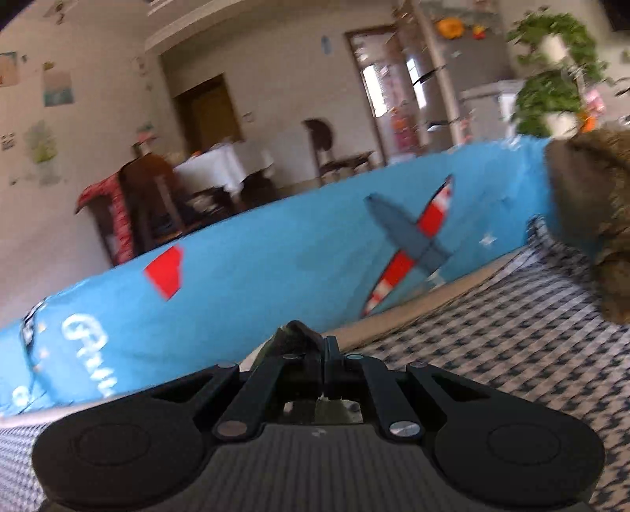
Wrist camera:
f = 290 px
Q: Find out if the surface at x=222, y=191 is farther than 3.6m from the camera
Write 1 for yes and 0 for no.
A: 0
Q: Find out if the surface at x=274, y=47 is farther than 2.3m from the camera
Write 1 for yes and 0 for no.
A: 1
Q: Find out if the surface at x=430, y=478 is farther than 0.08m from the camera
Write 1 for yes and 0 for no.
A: 0
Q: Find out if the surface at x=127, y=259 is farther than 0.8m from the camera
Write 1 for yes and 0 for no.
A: 1
